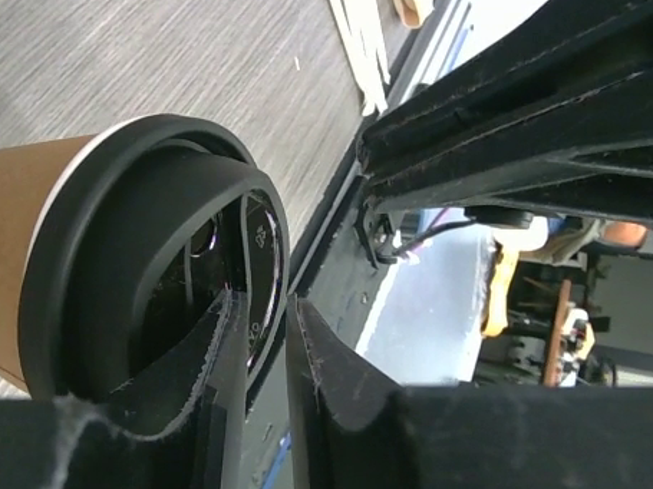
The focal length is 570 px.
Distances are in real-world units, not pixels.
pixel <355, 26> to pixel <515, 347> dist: 379 cm
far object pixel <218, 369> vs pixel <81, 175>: Pixel <81, 175>
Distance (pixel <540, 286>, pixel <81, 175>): 418 cm
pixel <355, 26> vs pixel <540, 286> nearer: Pixel <355, 26>
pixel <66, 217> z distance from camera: 11 cm
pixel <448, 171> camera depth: 11 cm
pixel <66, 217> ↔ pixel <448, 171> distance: 8 cm
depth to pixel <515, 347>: 390 cm
